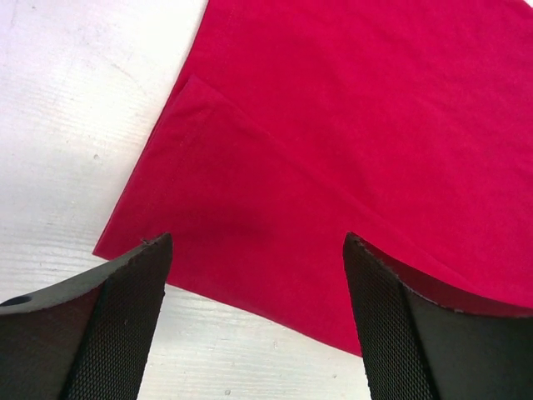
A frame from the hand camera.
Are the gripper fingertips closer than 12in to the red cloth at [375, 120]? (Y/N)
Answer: Y
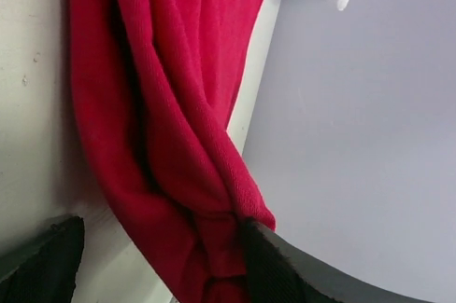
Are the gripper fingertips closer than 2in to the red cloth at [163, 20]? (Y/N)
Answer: N
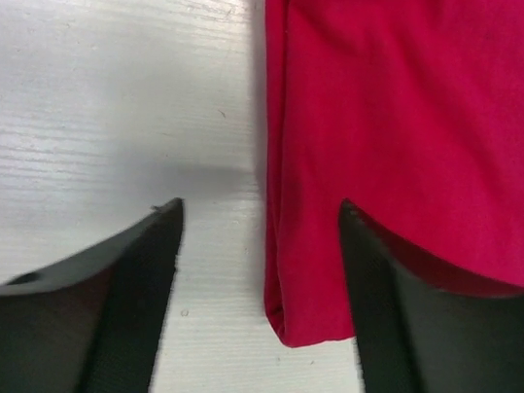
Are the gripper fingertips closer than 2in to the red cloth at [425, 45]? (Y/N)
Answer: N
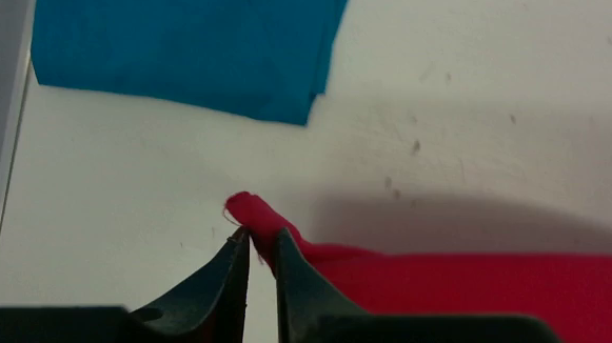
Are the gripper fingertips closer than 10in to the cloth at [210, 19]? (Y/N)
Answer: Y
